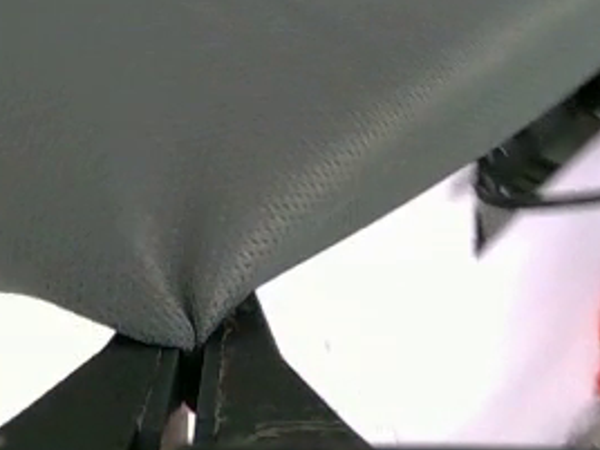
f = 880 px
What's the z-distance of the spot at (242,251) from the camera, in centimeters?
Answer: 12.3 cm
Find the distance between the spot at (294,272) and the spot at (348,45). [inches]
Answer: 10.6 in
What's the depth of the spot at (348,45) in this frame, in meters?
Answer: 0.147 m
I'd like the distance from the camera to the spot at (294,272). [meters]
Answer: 0.411 m
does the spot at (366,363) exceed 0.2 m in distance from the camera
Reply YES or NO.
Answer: YES
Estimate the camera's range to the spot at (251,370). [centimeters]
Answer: 10.2 cm
